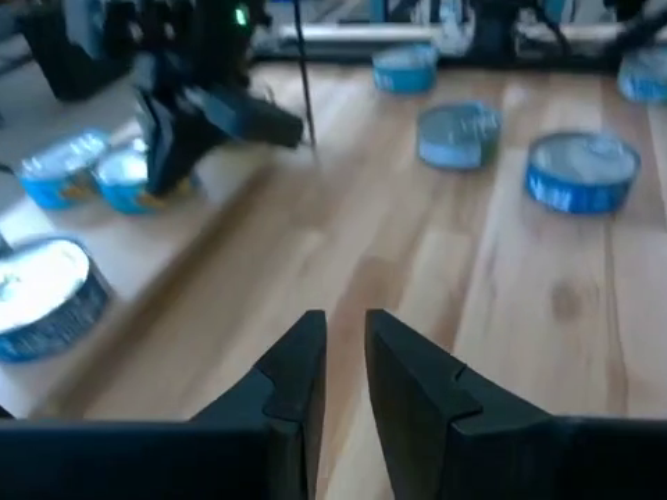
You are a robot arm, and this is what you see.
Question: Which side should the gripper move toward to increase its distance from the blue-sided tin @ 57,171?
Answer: Right.

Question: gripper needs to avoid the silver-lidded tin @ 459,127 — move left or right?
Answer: Left.

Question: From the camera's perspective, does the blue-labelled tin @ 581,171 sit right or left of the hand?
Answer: Right.

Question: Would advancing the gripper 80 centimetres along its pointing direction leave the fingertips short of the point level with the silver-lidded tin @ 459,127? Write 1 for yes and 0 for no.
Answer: 0

